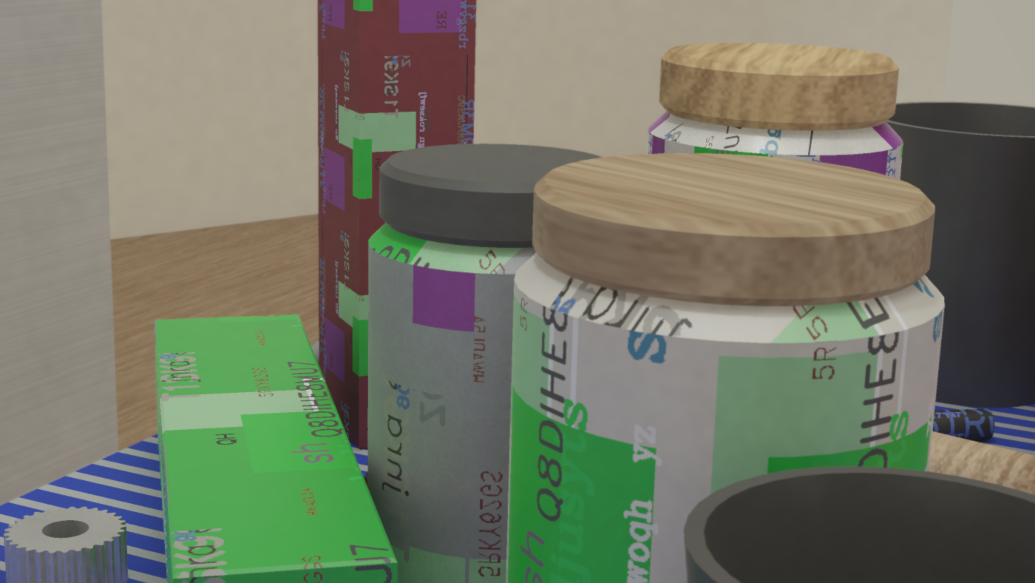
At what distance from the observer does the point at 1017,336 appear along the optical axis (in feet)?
1.85

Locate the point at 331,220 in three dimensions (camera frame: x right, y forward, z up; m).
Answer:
(-0.060, 0.519, 0.023)

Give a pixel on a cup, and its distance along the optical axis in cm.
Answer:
(978, 242), 55.1 cm

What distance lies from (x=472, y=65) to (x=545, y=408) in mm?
218

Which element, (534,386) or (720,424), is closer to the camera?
(720,424)

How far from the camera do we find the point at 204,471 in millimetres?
380

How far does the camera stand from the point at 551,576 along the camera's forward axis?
30.5 cm

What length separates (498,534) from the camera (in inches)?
14.70

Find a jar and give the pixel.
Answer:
(707, 348)

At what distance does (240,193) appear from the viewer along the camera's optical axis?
157.29 inches

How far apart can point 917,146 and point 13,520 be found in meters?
0.32

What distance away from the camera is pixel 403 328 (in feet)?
1.21

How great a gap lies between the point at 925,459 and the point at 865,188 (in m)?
0.05

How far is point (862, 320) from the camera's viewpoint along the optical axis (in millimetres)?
283

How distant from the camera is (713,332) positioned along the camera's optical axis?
10.93 inches

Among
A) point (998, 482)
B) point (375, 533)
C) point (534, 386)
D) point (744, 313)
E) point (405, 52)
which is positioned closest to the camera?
point (744, 313)

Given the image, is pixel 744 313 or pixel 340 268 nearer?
pixel 744 313

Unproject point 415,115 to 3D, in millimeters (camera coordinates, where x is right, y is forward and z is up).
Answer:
(-32, 492, 54)

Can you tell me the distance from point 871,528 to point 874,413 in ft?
0.09
